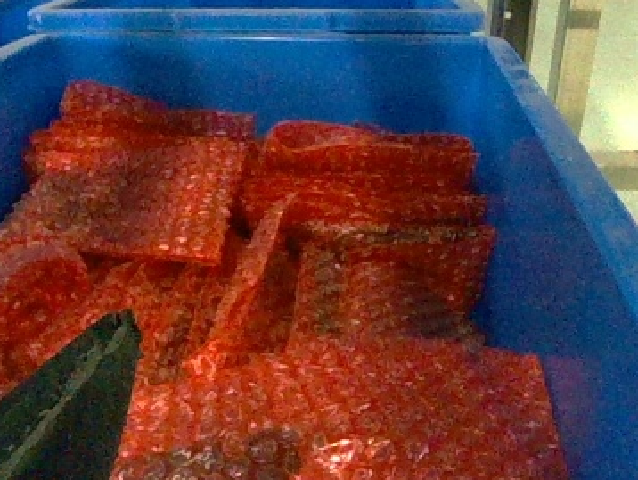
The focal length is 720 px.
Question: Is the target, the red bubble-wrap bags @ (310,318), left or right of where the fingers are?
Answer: The red bubble-wrap bags @ (310,318)? left.

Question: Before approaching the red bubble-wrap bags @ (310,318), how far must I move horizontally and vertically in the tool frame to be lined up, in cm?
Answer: Go 3 cm left and 17 cm down.

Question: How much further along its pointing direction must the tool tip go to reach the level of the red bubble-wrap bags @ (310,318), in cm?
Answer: Roughly 19 cm.

